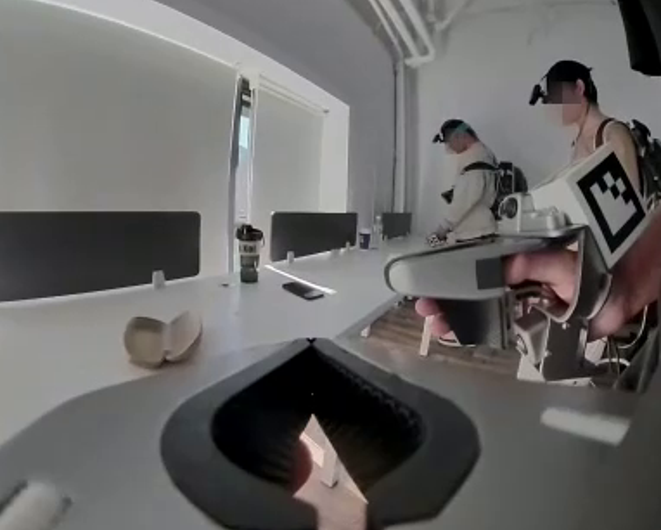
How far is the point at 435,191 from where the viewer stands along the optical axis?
2.559 m

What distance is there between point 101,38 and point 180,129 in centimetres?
47.7

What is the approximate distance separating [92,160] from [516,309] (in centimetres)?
111.2

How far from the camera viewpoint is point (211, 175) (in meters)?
1.049

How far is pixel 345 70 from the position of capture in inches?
60.57

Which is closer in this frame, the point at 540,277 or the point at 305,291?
the point at 540,277

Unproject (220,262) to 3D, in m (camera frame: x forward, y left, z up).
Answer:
(1.176, 0.516, 0.002)

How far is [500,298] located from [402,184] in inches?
98.62

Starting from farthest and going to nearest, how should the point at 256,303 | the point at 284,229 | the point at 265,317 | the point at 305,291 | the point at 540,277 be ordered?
the point at 284,229
the point at 305,291
the point at 256,303
the point at 265,317
the point at 540,277

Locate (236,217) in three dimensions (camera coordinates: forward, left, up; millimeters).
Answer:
(1222, 466, 227)

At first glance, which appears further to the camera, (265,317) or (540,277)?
(265,317)

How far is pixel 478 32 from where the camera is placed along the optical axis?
193.9 centimetres

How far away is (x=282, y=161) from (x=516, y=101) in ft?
7.956

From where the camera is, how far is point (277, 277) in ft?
3.341

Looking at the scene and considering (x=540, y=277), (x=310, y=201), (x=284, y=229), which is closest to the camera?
(x=540, y=277)

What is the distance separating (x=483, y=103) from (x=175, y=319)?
9.981 feet

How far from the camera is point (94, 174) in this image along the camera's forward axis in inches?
25.78

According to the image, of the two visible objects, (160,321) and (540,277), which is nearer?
(540,277)

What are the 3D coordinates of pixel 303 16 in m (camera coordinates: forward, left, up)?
(1.125, 0.146, 1.474)

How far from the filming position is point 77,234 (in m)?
0.534

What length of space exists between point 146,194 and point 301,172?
0.974 m

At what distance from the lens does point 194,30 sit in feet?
2.300

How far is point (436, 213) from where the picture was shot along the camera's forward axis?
258.4 cm
